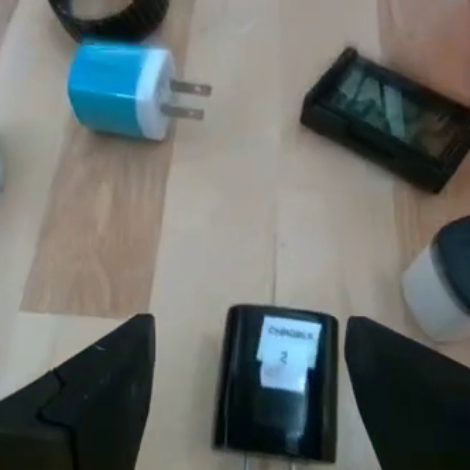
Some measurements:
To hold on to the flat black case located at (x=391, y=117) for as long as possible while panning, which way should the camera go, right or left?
Right.
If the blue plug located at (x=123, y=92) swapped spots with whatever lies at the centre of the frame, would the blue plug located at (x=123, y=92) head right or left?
Right.
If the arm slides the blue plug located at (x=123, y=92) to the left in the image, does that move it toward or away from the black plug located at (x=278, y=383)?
Away from.
